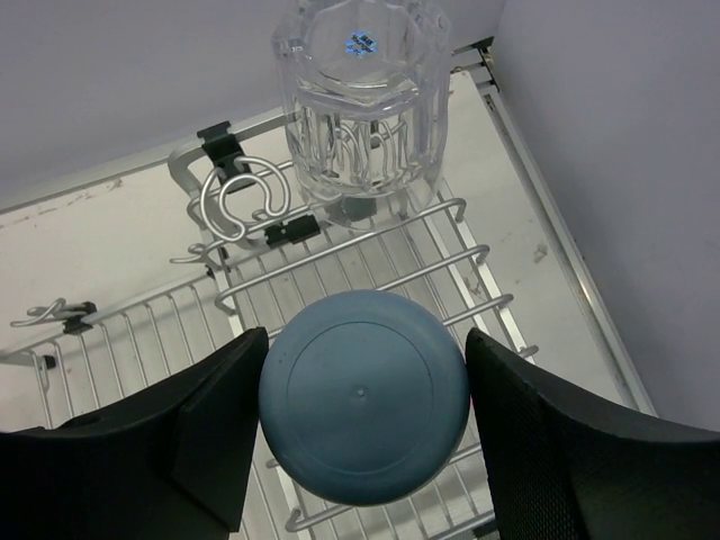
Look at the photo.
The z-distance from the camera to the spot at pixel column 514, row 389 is 0.095 m.
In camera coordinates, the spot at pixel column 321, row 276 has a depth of 0.482 m.
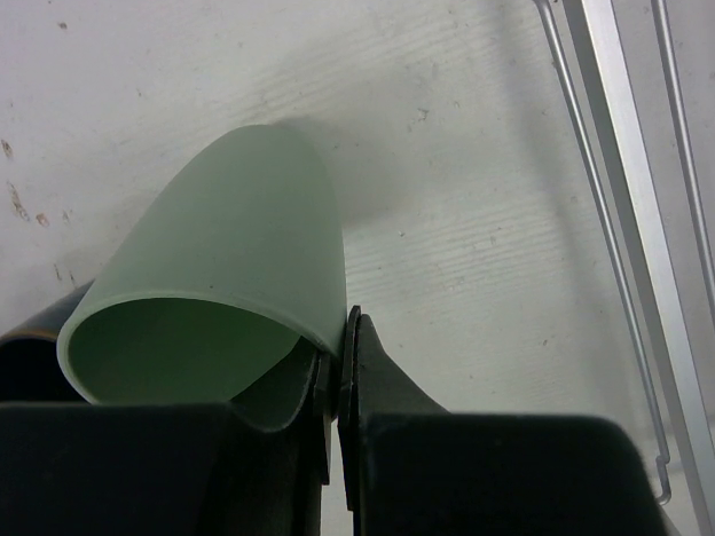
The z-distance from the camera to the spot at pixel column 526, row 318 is 0.234 m.
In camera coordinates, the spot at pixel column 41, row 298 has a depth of 0.259 m.
